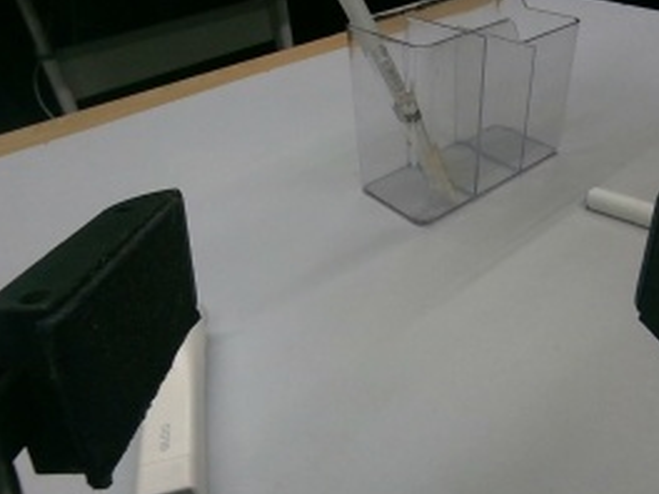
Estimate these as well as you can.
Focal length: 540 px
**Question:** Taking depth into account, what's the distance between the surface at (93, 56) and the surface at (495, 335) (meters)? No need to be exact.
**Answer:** 1.75

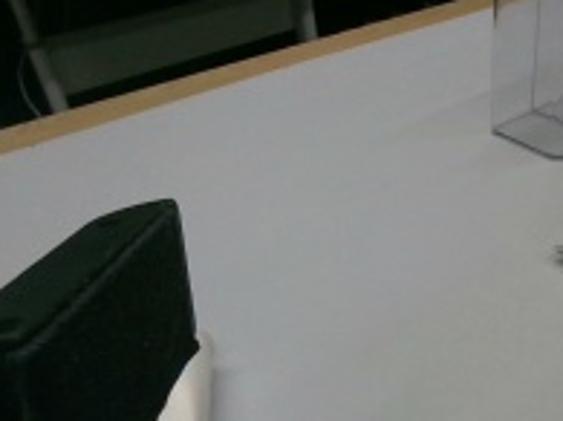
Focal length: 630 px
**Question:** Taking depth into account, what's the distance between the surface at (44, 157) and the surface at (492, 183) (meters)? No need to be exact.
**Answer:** 0.30

